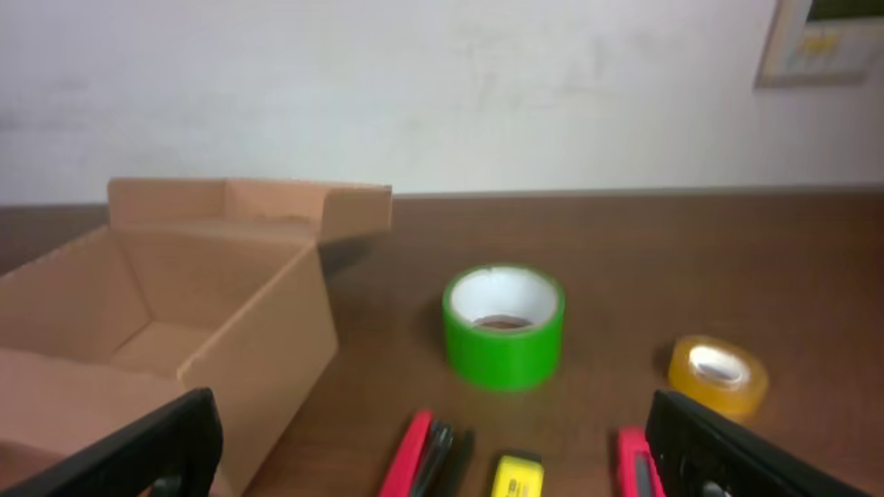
Prompt: Camera view: the cardboard box at pixel (173, 304) left or right of the gripper?
Response: left

Prompt: Camera view: the green tape roll at pixel (502, 298) left or right of the gripper?
Response: right

Prompt: Camera view: the yellow highlighter at pixel (520, 471) left or right of the gripper?
Response: right

Prompt: Camera view: the yellow tape roll at pixel (716, 373) left or right of the gripper?
Response: right

Prompt: Forward gap along the tool axis between gripper tips and the green tape roll at pixel (502, 298), in metres? Digits only.
Response: 0.253

Prompt: Determine if the end effector, advanced 0.1 m along its pointing direction, would still be short of the cardboard box at pixel (173, 304). Reply YES or NO.
Response: YES.

Prompt: How far to go forward till I'm level with the yellow tape roll at pixel (716, 373), in metres? Digits only.
Response: 0.169

Prompt: Moving forward 0.06 m along where it's aimed, does the hand stay short of the yellow highlighter at pixel (520, 471)? Reply YES or NO.
Response: YES.

